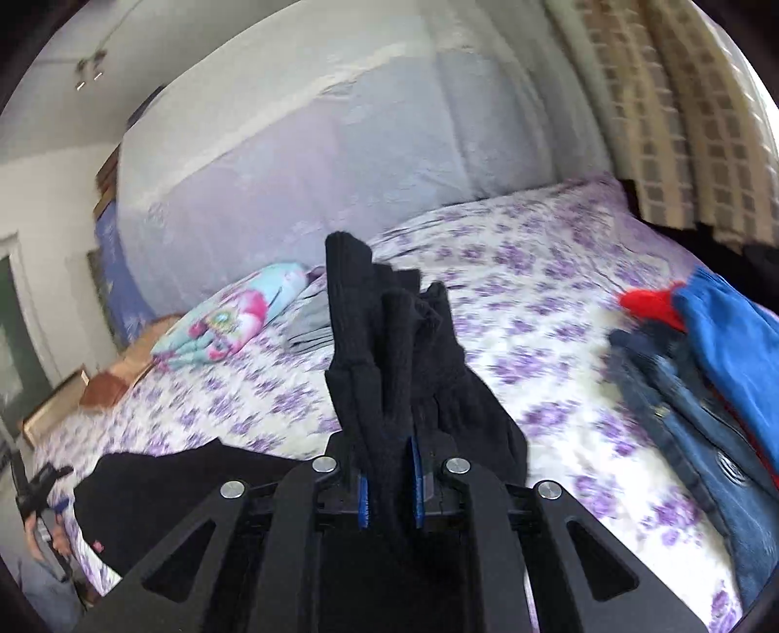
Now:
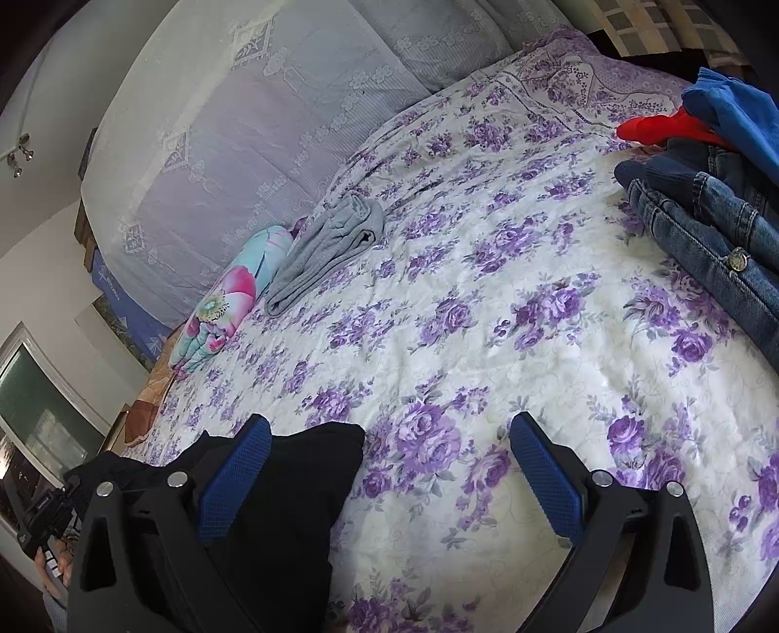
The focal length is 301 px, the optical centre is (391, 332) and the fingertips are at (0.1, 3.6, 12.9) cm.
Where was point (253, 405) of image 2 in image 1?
[280, 430]
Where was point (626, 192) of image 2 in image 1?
[610, 350]
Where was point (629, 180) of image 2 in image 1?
[615, 344]
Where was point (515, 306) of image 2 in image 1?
[525, 411]
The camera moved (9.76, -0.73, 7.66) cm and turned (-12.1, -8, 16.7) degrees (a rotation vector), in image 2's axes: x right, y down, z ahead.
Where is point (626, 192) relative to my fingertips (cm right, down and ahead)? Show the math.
In image 1: (610, 350)
Lens distortion: noticeable, but triangulation still works here
Without the rotation = (610, 350) rotated by (12.1, 8, -16.7) degrees = (676, 204)
Parallax in x = 676 − 626 = 50 px
Pixels from centre = 676 − 391 = 285 px
Depth = (focal length × move right − pixels from centre × move ahead) / parallax = (301 × 9.76 − 285 × 7.66) / 50 = (2937.76 − 2183.1) / 50 = 754.66 / 50 = 15.1 cm
Right of the camera ≈ 17.1 cm
Down from the camera ≈ -10.2 cm
Offset = (right, down, depth) − fingertips = (17.1, -10.2, 15.1) − (0.1, 3.6, 12.9) = (17.0, -13.8, 2.2) cm
Between the fingers? no
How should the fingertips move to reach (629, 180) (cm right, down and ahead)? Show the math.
In image 1: (615, 344)
Lens distortion: noticeable, but triangulation still works here
Without the rotation = (615, 344) rotated by (12.1, 8, -16.7) degrees = (682, 194)
Parallax in x = 682 − 629 = 53 px
Pixels from centre = 682 − 391 = 291 px
Depth = (focal length × move right − pixels from centre × move ahead) / parallax = (301 × 9.76 − 291 × 7.66) / 53 = (2937.76 − 2229.06) / 53 = 708.7 / 53 = 13.4 cm
Right of the camera ≈ 16.0 cm
Down from the camera ≈ -10.2 cm
Offset = (right, down, depth) − fingertips = (16.0, -10.2, 13.4) − (0.1, 3.6, 12.9) = (15.9, -13.8, 0.5) cm
Between the fingers? no
